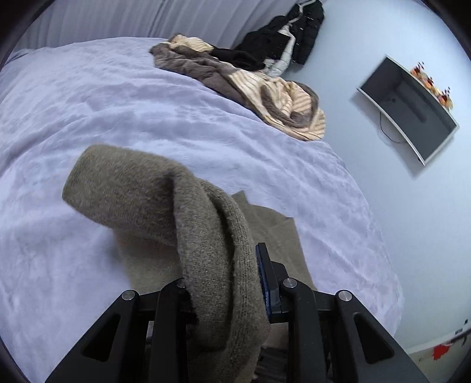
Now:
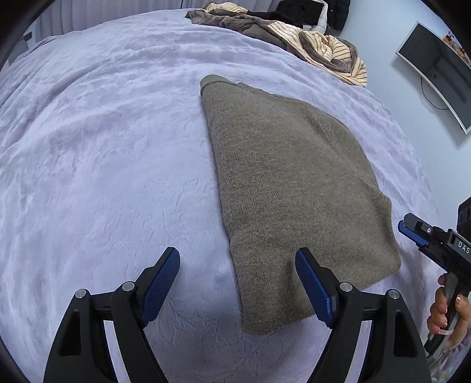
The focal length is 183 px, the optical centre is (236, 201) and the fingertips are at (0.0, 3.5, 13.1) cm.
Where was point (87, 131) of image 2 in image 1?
[52, 238]
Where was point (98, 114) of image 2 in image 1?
[58, 217]
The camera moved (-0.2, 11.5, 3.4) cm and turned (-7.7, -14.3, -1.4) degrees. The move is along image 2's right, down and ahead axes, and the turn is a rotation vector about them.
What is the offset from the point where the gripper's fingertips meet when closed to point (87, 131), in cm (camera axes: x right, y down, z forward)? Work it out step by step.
In image 1: (52, 238)
Lens distortion: too large to triangulate
Estimated depth ~ 17.4 cm
Right of the camera ~ -20.4 cm
Down from the camera ~ -9.6 cm
From the fingertips = (right, down, depth) - fingertips = (-20.4, -9.6, 17.4) - (0.0, 3.5, 13.1) = (-20.4, -13.1, 4.3) cm
If I closed now, would that point be between the fingertips? no
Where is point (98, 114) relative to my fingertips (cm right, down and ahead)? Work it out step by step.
In image 1: (58, 217)
Lens distortion: too large to triangulate
Estimated depth ~ 18.4 cm
Right of the camera ~ -19.9 cm
Down from the camera ~ -12.5 cm
From the fingertips = (right, down, depth) - fingertips = (-19.9, -12.5, 18.4) - (0.0, 3.5, 13.1) = (-19.9, -16.0, 5.3) cm
If I closed now, would that point be between the fingertips? no
